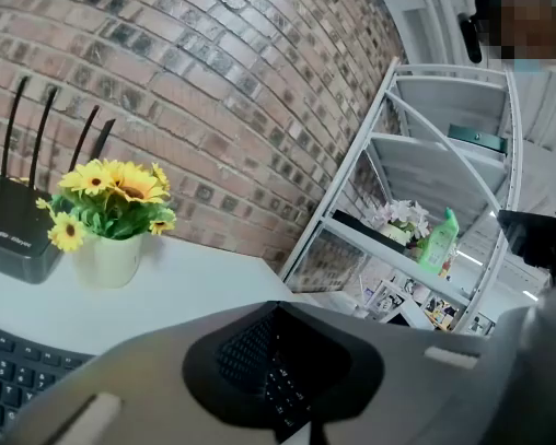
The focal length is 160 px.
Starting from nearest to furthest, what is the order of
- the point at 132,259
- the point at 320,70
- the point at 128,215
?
the point at 128,215 → the point at 132,259 → the point at 320,70

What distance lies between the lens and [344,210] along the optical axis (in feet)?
2.72

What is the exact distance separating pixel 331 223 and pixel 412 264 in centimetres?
30.5

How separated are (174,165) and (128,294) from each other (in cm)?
28.9

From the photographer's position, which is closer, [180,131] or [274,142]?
[180,131]

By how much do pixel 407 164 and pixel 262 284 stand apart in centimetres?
80.3

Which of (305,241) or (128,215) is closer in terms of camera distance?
(128,215)

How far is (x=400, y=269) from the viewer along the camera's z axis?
1.365 feet

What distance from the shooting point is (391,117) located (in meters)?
0.78

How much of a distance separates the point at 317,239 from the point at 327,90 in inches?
25.22

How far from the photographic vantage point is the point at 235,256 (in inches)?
20.39

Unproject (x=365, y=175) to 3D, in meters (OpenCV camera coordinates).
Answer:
(0.474, -0.255, 0.821)

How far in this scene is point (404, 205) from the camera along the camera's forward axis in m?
0.48

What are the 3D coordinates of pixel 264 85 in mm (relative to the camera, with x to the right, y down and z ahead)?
(-35, -371, 368)

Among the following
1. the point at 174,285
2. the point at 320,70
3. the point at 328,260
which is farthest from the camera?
the point at 328,260

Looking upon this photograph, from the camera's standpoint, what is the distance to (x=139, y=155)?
281 millimetres

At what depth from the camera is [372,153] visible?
27.47 inches

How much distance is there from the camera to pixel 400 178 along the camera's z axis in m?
0.79

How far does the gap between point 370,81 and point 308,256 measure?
0.91 meters

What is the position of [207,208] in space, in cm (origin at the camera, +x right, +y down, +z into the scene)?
(-19.3, -3.9, 42.7)

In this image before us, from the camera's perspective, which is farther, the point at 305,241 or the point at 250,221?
the point at 305,241

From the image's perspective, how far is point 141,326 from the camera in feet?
0.51

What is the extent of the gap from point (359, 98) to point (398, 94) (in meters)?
0.35
